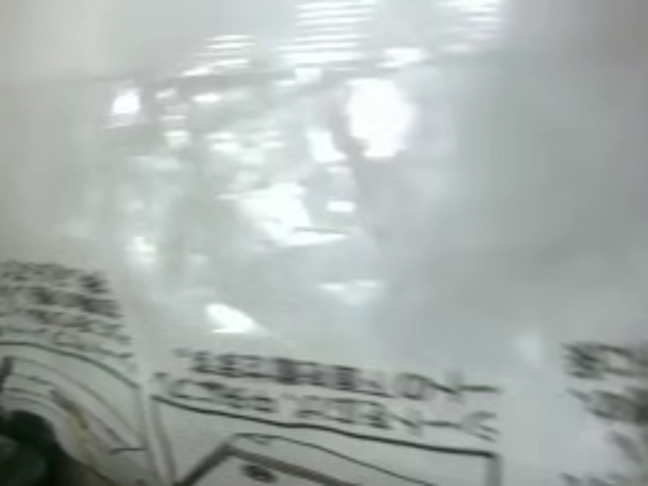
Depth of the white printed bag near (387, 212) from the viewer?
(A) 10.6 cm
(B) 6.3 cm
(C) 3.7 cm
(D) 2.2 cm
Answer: B
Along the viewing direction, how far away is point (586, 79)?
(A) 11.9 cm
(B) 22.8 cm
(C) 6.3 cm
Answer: C
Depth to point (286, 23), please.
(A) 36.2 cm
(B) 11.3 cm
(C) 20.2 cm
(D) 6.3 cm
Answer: D
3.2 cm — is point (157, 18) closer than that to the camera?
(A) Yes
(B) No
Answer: B
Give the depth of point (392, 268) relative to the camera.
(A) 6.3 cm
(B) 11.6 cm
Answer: A
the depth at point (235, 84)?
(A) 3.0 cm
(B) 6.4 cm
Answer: B
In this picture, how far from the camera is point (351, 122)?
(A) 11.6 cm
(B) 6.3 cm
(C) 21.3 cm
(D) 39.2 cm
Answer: B
